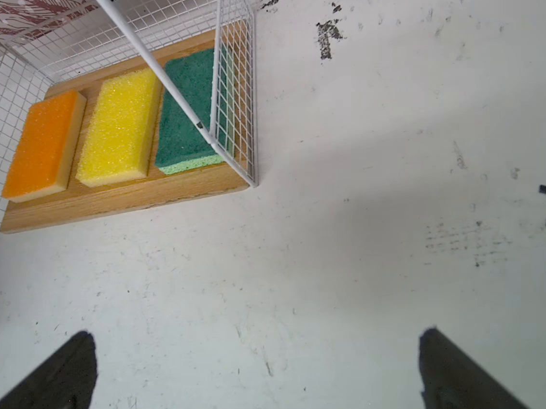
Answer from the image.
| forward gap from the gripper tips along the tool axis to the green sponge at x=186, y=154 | 18.8 centimeters |
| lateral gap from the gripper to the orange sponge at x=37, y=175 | 22.6 centimeters left |
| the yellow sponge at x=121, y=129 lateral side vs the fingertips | left |
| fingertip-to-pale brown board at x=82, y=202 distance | 29.1 centimeters |
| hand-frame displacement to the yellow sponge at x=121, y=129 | 13.0 centimeters left, 3.2 centimeters down, 24.0 centimeters forward |
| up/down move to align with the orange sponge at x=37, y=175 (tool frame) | 8.0 centimeters down |
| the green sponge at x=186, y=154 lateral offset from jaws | 5.7 centimeters left |
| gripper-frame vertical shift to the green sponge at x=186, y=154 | 3.3 centimeters down |
